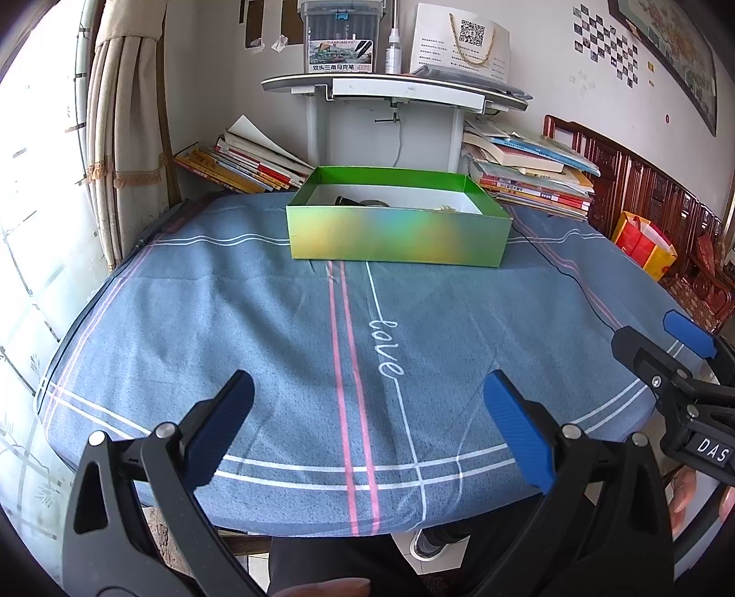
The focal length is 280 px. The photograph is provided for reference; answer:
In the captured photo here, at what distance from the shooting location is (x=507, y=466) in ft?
0.505

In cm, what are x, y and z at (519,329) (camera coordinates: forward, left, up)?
(26.2, -15.8, -4.0)

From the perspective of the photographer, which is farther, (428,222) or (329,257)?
(329,257)

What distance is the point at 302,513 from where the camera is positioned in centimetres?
13.2

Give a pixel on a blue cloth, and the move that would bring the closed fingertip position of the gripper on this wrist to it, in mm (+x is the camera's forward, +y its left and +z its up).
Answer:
[276, 331], offset (123, 85, -3)

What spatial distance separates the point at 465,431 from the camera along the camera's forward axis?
180mm

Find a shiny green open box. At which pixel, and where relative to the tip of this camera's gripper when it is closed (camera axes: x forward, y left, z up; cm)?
(398, 239), offset (20.0, -3.8, 9.6)

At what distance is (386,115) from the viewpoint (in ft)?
1.996

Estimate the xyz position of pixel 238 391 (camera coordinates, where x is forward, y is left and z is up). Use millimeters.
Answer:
(88, 45, -36)

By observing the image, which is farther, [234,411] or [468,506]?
[468,506]

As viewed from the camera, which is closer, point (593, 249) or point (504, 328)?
point (504, 328)

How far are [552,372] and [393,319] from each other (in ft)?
0.547

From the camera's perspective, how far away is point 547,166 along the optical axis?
462 mm

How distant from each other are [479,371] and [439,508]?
12.2 cm

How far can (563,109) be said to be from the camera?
58.6 cm

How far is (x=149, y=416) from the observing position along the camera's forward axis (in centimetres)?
16.6

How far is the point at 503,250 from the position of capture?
333 mm

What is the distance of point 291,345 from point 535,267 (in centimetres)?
34.5

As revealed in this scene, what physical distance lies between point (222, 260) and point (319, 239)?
14.0 cm
